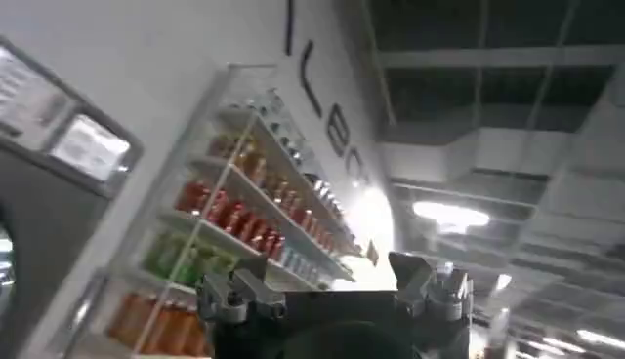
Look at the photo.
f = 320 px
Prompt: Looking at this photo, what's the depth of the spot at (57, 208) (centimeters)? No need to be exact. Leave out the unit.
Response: 57

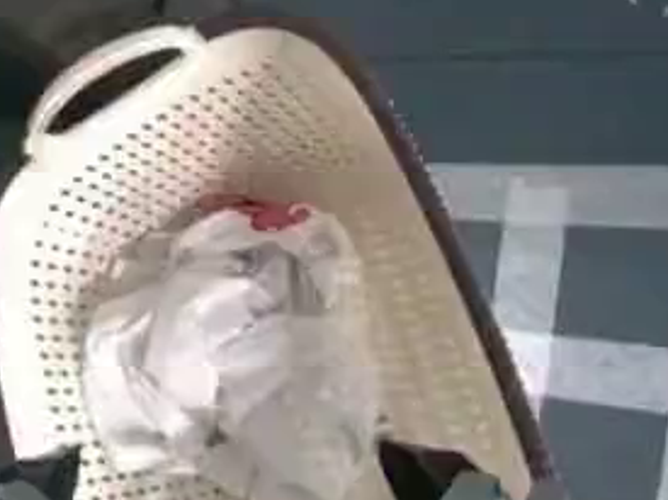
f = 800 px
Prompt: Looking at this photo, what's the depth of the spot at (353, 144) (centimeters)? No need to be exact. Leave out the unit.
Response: 49

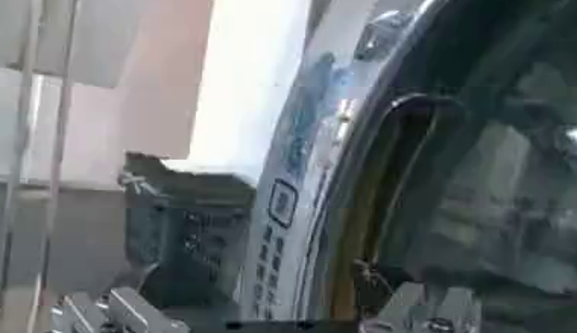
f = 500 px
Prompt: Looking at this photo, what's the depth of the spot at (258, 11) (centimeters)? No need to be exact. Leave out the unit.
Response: 183

